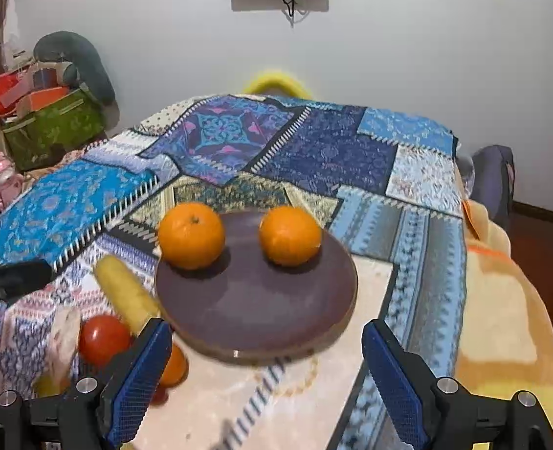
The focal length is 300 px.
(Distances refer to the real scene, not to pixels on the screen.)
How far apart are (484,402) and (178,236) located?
0.259 meters

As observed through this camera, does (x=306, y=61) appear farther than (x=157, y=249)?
Yes

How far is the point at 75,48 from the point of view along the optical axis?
3.577 ft

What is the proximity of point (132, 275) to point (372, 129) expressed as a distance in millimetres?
479

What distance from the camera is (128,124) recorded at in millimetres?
1504

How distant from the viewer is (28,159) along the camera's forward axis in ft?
3.839

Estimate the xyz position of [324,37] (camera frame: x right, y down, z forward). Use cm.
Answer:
(20.9, -79.9, 110.4)

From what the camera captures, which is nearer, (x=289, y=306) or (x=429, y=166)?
(x=289, y=306)

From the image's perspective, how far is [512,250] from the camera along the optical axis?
1.154 metres

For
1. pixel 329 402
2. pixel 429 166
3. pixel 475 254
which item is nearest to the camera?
pixel 329 402

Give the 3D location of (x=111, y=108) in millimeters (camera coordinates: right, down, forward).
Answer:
(-927, -679, 1451)

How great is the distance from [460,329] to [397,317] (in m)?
0.070

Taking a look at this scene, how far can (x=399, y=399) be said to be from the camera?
74 millimetres

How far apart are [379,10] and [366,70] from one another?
0.954 ft

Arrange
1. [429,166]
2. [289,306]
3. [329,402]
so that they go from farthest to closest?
[429,166], [289,306], [329,402]

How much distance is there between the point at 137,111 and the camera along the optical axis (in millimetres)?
1455

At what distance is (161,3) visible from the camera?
42.18 inches

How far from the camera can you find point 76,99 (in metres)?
1.238

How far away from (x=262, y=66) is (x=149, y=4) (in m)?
0.658

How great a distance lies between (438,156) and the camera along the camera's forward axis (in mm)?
469

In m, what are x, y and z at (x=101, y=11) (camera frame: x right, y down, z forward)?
(-0.887, -1.143, 1.087)

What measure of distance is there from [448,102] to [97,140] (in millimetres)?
1839

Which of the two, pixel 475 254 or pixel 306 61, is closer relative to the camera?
pixel 475 254
